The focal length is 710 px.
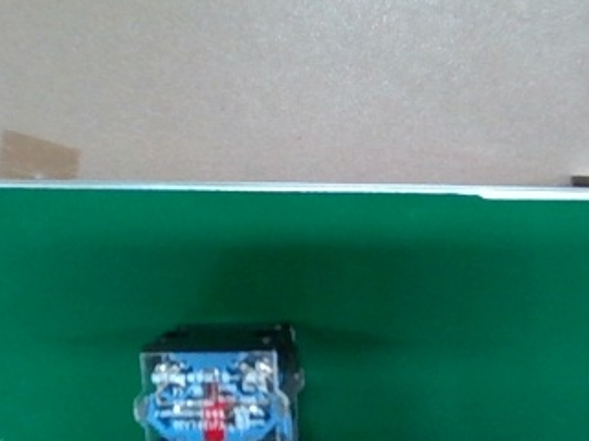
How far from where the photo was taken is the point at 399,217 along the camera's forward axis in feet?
0.592

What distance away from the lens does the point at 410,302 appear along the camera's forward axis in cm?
18.2

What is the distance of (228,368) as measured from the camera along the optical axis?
15.4cm

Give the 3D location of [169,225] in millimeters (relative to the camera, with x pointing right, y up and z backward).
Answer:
(-32, -2, -188)

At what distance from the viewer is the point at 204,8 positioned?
0.252 m

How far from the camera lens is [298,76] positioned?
25.0cm

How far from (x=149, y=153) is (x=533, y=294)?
145mm

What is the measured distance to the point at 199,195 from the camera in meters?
0.186

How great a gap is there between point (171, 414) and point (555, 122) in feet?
0.530

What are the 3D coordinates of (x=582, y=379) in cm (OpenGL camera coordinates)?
(7.5, -4.1, -17.8)

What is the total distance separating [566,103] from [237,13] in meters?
0.115

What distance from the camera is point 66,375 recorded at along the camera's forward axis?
196 mm

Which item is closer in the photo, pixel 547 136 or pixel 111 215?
pixel 111 215

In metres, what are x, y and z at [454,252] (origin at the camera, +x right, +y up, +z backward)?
(0.041, -0.008, -0.179)

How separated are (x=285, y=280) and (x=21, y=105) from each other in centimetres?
13.6

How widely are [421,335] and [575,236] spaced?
4.6 cm

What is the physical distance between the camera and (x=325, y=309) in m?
0.185

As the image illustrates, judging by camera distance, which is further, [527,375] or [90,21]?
[90,21]

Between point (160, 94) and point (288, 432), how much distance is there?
0.141 m

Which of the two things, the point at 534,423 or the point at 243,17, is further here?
the point at 243,17

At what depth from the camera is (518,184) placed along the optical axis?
24.3 centimetres
